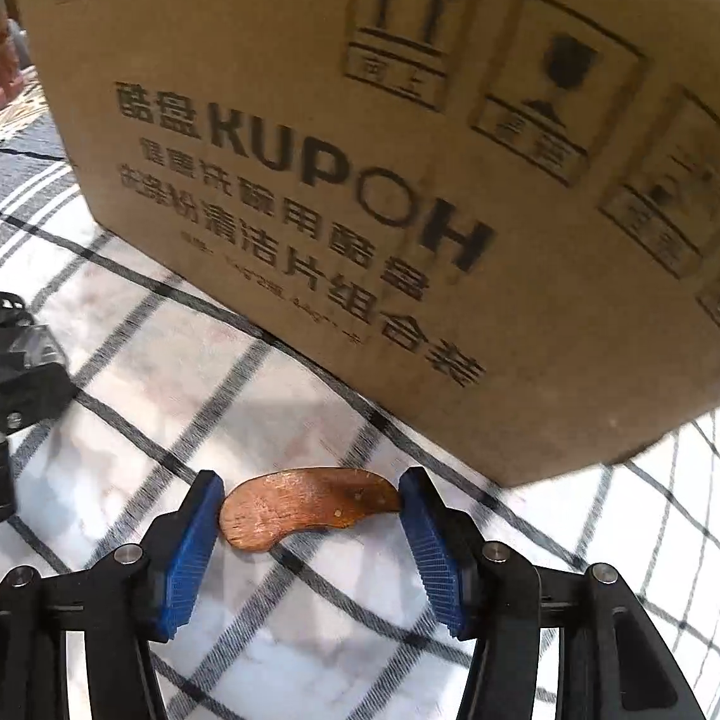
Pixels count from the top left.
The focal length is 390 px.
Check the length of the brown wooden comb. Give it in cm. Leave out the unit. 5.1
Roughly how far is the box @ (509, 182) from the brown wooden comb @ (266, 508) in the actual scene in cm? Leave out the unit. 10.0
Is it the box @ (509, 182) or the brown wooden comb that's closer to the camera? box
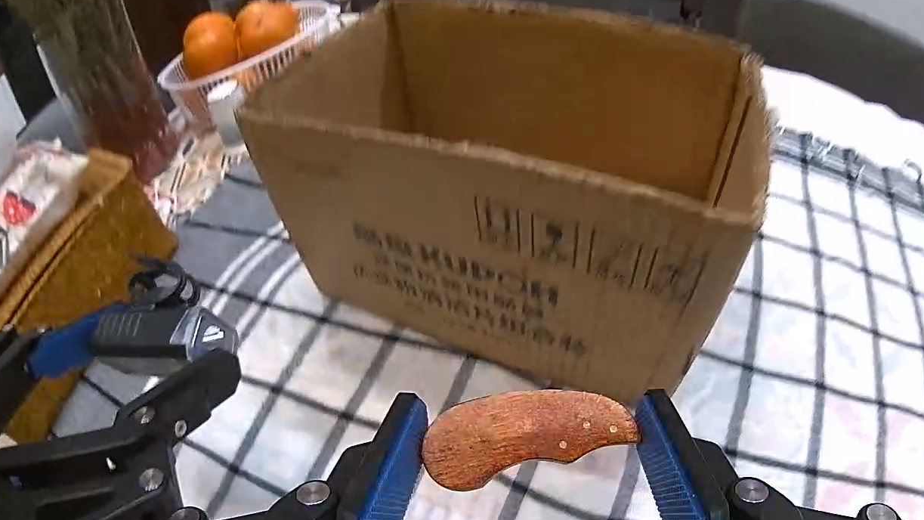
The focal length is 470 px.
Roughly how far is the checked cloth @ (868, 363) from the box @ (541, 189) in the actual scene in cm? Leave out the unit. 26.9
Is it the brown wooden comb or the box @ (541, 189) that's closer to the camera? brown wooden comb
